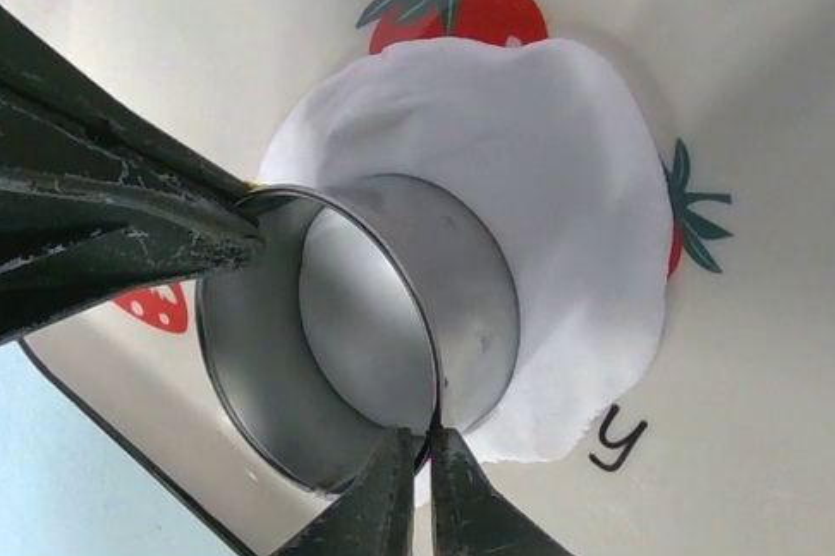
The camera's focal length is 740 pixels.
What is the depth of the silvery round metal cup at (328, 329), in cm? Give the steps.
Actual size ≈ 7.7 cm
Endpoints: (206, 361), (512, 282)
Size in the image = √((512 − 206)² + (361 − 282)²) = 316 px
Depth = focal length × actual size ÷ size in the image = 740 × 7.7 ÷ 316 = 18.0 cm
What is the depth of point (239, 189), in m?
0.155
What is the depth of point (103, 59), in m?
0.226
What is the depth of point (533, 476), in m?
0.177
